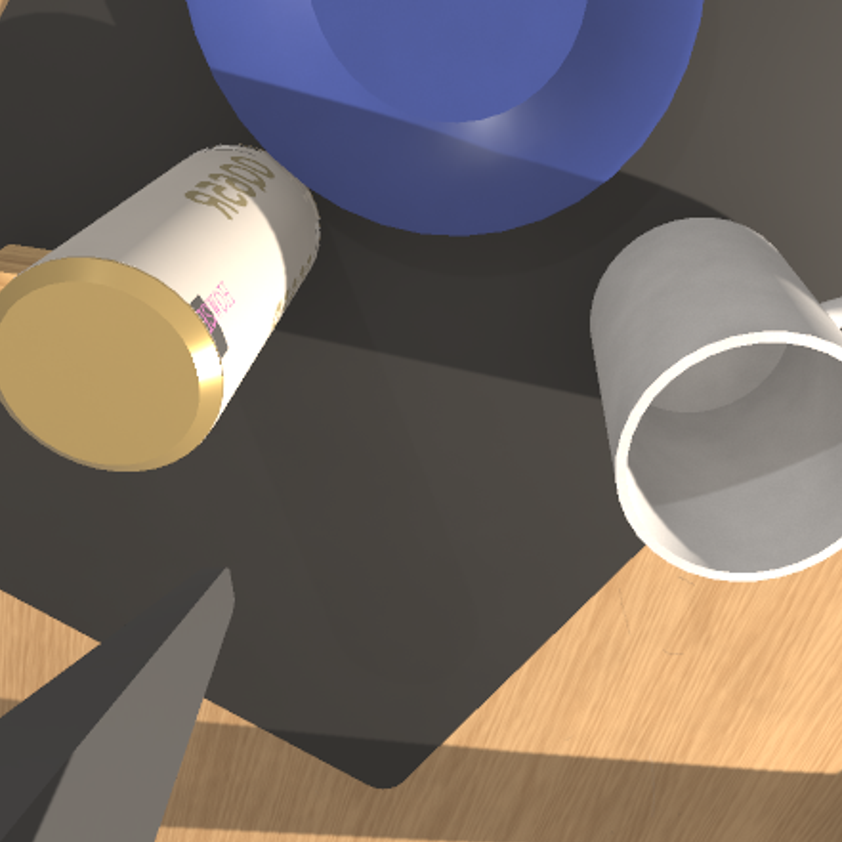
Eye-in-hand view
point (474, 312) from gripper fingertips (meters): 0.264
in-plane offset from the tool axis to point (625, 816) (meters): right: 0.036, down: 0.321
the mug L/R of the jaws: right
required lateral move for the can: left
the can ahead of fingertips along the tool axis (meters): 0.119
